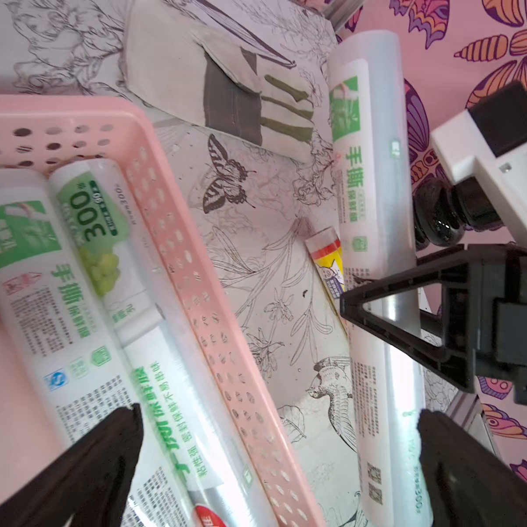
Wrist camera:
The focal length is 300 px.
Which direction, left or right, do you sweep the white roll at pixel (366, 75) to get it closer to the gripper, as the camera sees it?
left

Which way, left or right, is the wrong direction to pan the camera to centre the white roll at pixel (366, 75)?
left

